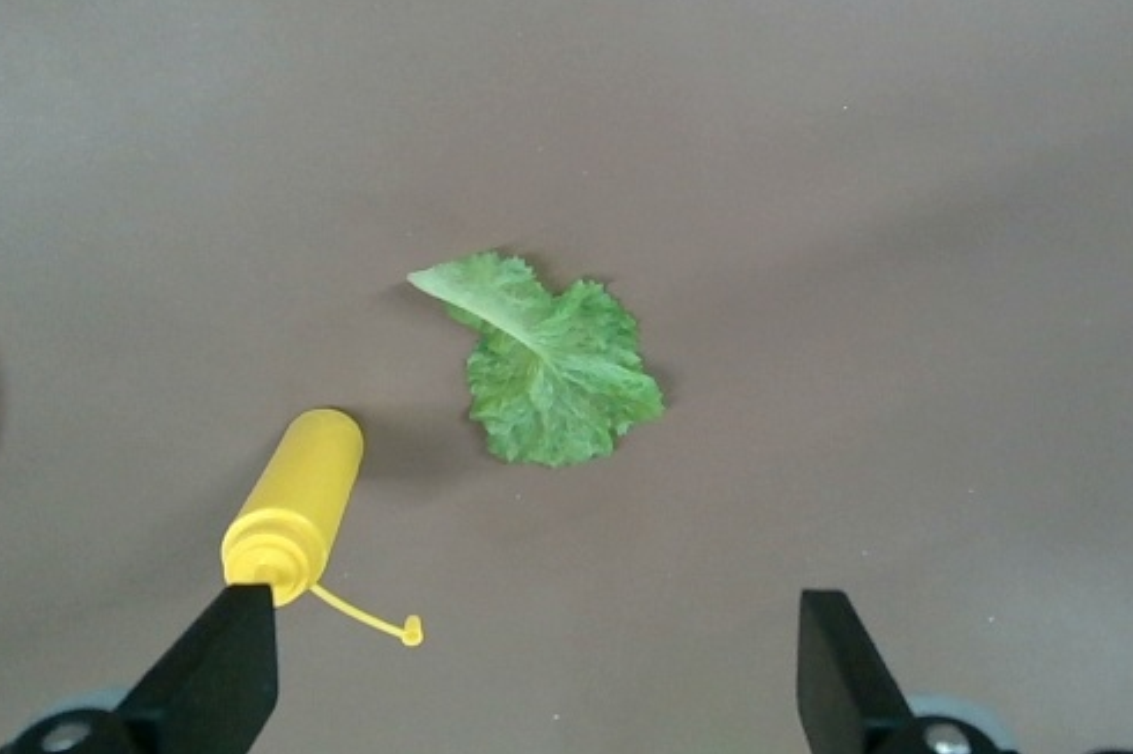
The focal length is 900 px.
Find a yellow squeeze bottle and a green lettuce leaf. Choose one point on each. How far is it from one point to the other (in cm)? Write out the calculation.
Yellow squeeze bottle: at (278, 542), depth: about 40.5 cm
Green lettuce leaf: at (560, 385), depth: about 53.9 cm
Gap in the image plane: about 13.5 cm
Depth gap = 53.9 - 40.5 = 13.4 cm
Total distance = sqrt(gap in the image plane^2 + depth gap^2) = sqrt(13.5^2 + 13.4^2) = 19.0 cm
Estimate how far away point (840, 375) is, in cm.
58.1
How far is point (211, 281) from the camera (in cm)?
51.7
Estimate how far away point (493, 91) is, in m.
0.511
